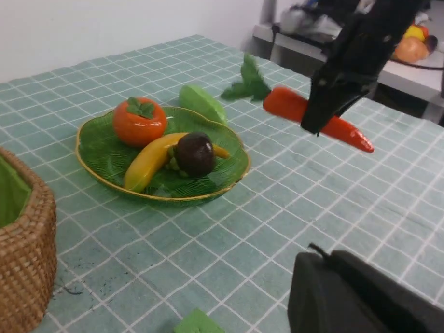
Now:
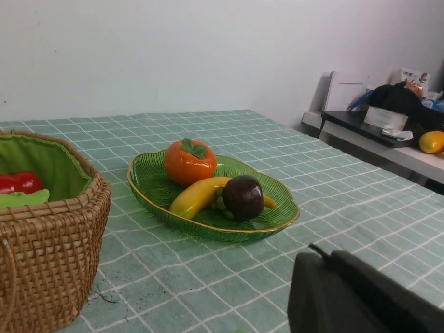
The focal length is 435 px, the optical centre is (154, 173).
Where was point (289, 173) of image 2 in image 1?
[241, 109]
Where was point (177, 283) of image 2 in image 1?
[138, 261]
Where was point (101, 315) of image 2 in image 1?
[67, 309]
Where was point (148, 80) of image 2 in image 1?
[87, 26]
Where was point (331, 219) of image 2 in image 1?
[283, 158]
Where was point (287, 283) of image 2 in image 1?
[243, 240]
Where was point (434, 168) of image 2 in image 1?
[383, 72]
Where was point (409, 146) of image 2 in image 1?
hidden
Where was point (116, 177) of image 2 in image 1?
[66, 148]
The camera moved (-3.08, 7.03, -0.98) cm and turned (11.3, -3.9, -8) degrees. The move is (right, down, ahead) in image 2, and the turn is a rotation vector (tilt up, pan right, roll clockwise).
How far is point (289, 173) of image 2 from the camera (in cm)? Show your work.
In image 1: (241, 109)
Lens distortion: small
With the camera's turn undone = (241, 109) rotated by (-11.3, 3.9, 8) degrees = (274, 210)
Parallax in y = 210 - 173 = 37 px
Pixels from centre = 210 - 173 = 37 px
Depth = (focal length · move down - pixels from centre · move ahead) / parallax = (435 · 7.03 - 37 · (-0.98)) / 37 = (3058.05 - (-36.26)) / 37 = 3094.31 / 37 = 83.6 cm
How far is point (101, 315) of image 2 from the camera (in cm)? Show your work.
In image 1: (67, 309)
Lens distortion: small
With the camera's turn undone = (67, 309) rotated by (-11.3, 3.9, 8) degrees = (66, 395)
Parallax in y = 395 - 315 = 80 px
Pixels from centre = 395 - 173 = 222 px
Depth = (focal length · move down - pixels from centre · move ahead) / parallax = (435 · 7.03 - 222 · (-0.98)) / 80 = (3058.05 - (-217.56)) / 80 = 3275.61 / 80 = 40.9 cm
